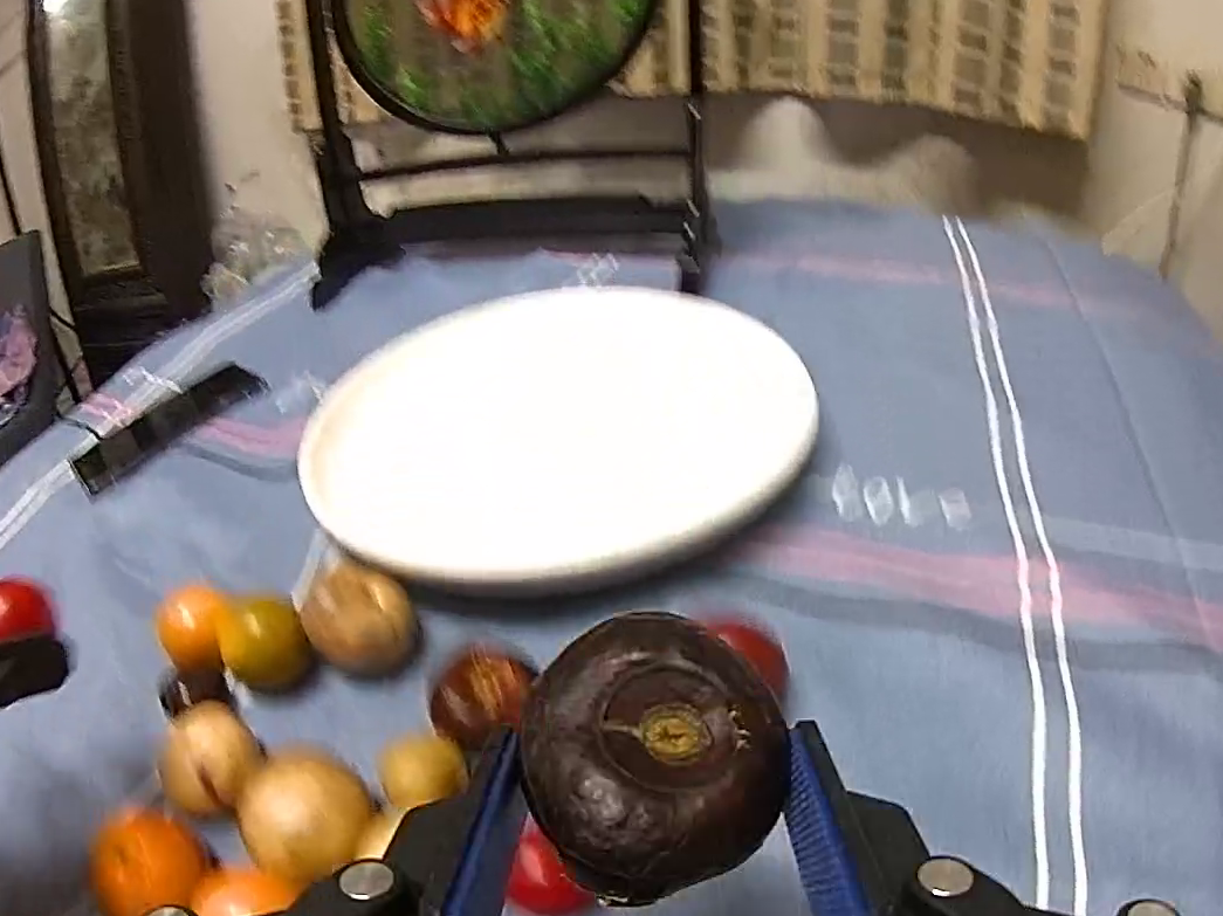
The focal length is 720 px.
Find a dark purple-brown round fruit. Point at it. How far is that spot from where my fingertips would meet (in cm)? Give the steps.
Where the fingertips would meet: pixel (665, 758), depth ≈ 12.9 cm
Dark purple-brown round fruit: pixel (651, 779), depth ≈ 10.1 cm
Ahead = object depth − fingertip depth = 10.1 − 12.9 = -2.8 cm
Right of the fingertips ≈ -0.2 cm
Down from the fingertips ≈ -0.5 cm
Total distance = √(ahead² + right² + down²) = √((-2.8)² + (-0.2)² + (-0.5)²) = 2.9 cm
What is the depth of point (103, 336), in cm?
143.2
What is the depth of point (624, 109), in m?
1.011
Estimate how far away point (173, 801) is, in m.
0.201
